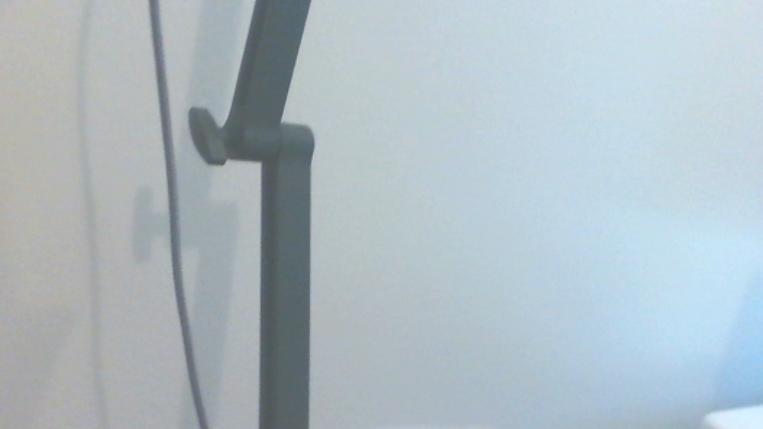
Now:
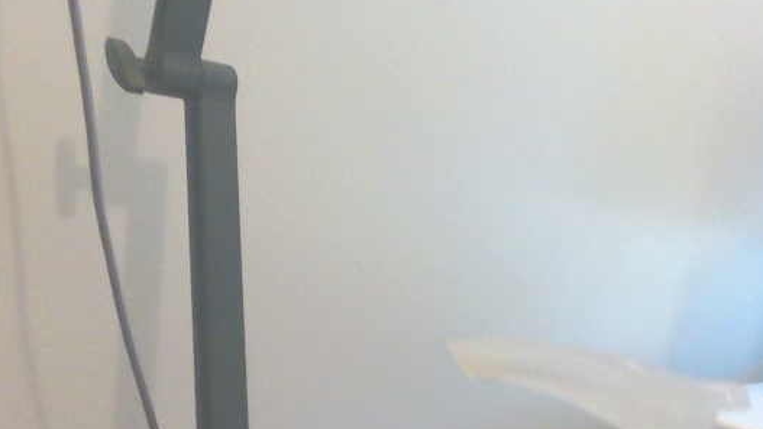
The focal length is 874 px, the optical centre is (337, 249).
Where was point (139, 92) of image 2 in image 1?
[221, 163]
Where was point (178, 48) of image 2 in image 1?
[259, 117]
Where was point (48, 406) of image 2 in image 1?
out of view
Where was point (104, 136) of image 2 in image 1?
[180, 183]
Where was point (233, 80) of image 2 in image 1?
[310, 143]
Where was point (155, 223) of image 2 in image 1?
[224, 264]
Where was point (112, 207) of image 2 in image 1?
[183, 250]
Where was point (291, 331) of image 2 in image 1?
[349, 361]
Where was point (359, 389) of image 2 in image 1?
[412, 415]
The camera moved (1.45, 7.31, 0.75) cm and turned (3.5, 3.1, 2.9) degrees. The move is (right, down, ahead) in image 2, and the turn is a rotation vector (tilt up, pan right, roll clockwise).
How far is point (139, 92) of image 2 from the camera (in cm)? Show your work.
In image 1: (221, 163)
Lens distortion: small
With the camera's turn undone = (221, 163) rotated by (-3.5, -3.1, -2.9) degrees = (170, 223)
Shift in y = 223 - 92 = 131 px
Pixels from centre = 223 - 249 = -26 px
Depth = (focal length × move down - pixels from centre × move ahead) / shift = (874 × 7.31 - (-26) × 0.75) / 131 = (6388.94 - (-19.5)) / 131 = 6408.44 / 131 = 48.9 cm
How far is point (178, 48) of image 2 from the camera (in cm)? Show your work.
In image 1: (259, 117)
Lens distortion: small
With the camera's turn undone = (259, 117) rotated by (-3.5, -3.1, -2.9) degrees = (207, 176)
Shift in y = 176 - 48 = 128 px
Pixels from centre = 176 - 249 = -73 px
Depth = (focal length × move down - pixels from centre × move ahead) / shift = (874 × 7.31 - (-73) × 0.75) / 128 = (6388.94 - (-54.75)) / 128 = 6443.69 / 128 = 50.3 cm
